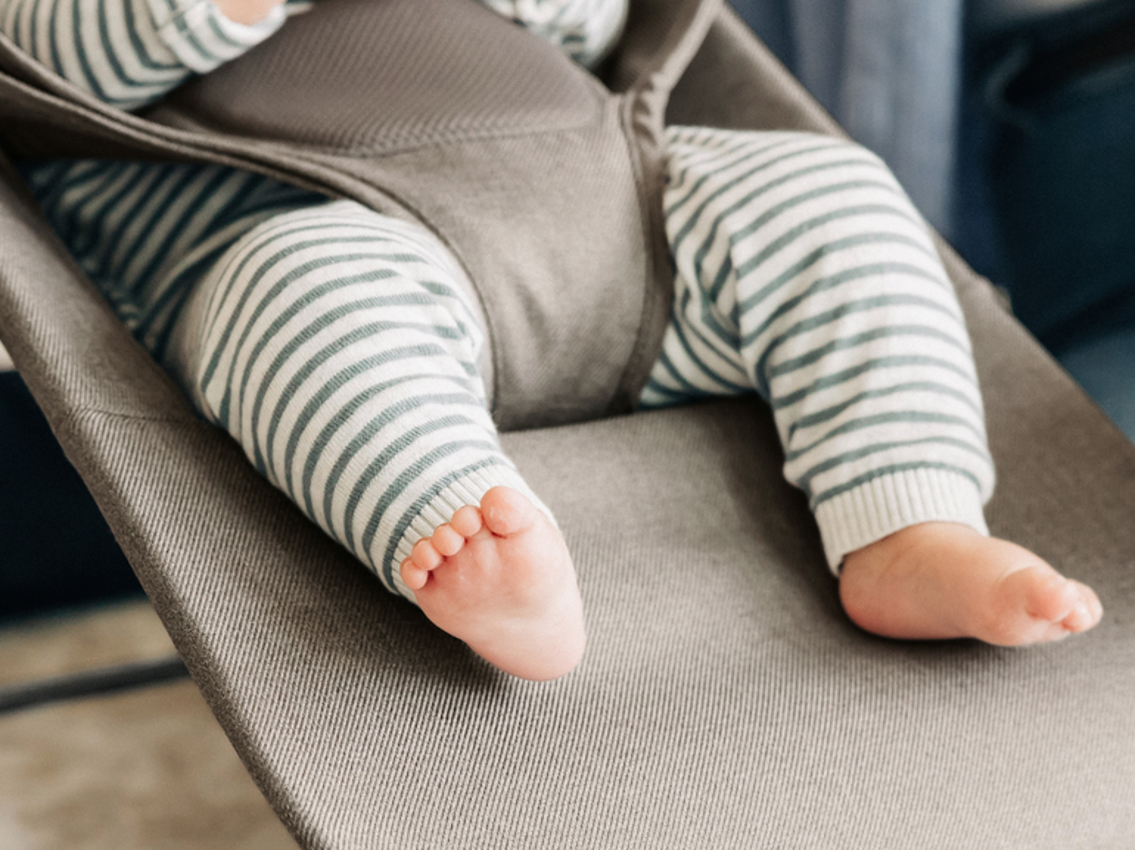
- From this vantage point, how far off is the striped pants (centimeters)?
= 92
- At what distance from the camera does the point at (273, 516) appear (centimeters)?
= 85
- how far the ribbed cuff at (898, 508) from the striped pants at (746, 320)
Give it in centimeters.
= 10
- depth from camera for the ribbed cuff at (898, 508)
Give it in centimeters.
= 88
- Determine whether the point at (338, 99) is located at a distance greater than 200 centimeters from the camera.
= No.
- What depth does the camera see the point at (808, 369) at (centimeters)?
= 91
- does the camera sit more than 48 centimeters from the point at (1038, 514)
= Yes.
